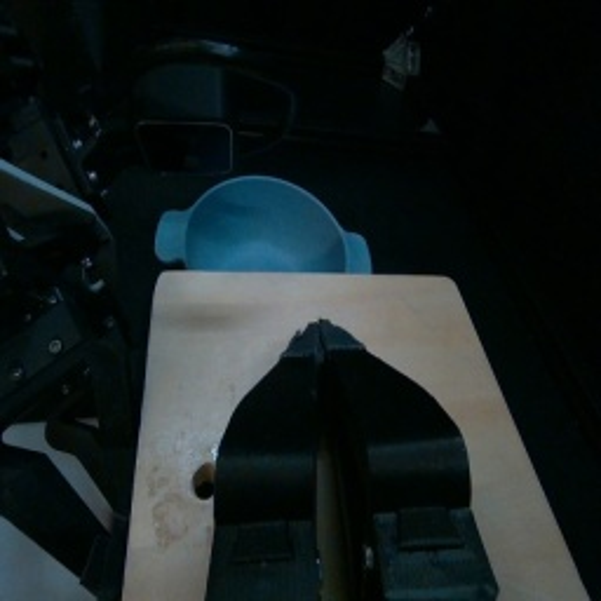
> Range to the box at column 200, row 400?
approx. 14.7 cm
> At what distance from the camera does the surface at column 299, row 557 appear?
approx. 6.8 cm
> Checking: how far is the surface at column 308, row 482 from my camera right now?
approx. 7.2 cm
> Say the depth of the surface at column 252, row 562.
approx. 6.8 cm
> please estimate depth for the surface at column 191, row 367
approx. 15.4 cm
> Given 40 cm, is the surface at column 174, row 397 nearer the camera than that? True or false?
true
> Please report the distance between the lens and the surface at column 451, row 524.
approx. 7.0 cm
